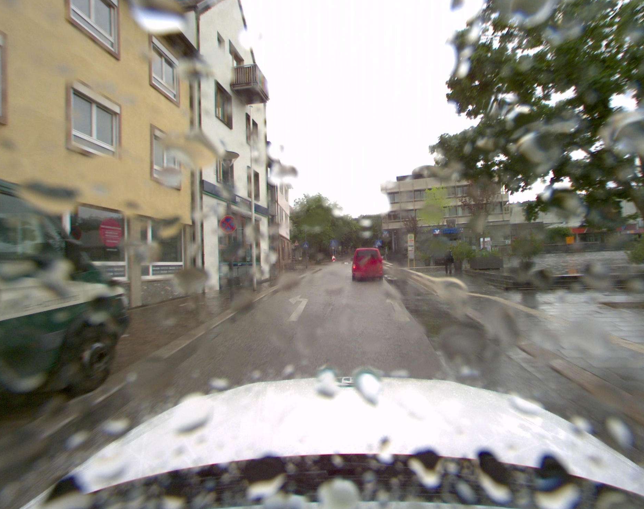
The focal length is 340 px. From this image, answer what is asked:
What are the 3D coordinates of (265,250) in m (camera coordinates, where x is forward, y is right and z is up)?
(21.83, -3.55, 0.29)

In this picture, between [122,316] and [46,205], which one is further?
[122,316]

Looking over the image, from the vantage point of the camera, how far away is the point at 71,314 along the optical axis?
3.71m

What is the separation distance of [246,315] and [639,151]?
9.89m

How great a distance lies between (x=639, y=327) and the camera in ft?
17.7

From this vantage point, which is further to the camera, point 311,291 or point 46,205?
point 311,291

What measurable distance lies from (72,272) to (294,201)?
193ft

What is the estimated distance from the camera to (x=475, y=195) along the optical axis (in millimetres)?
19636

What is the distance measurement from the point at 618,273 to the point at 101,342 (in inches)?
591

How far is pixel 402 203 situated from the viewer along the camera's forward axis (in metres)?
61.2

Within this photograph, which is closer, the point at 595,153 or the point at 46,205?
the point at 46,205

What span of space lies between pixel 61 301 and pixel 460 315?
7421 mm

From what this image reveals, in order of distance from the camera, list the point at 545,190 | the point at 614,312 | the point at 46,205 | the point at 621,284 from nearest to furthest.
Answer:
the point at 46,205
the point at 614,312
the point at 545,190
the point at 621,284

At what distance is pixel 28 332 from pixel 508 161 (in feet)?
34.4

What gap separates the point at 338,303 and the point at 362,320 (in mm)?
2612

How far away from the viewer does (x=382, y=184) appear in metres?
62.6

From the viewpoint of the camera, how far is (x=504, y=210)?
5490 cm

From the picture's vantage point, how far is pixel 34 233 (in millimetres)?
3390

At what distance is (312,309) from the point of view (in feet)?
30.7

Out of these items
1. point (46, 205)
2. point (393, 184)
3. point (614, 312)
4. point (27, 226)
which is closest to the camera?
point (27, 226)

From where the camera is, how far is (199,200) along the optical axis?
47.9 feet

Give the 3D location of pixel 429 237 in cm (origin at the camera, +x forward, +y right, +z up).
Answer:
(5571, 1843, 286)

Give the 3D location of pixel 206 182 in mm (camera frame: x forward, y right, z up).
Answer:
(14970, -4941, 3090)
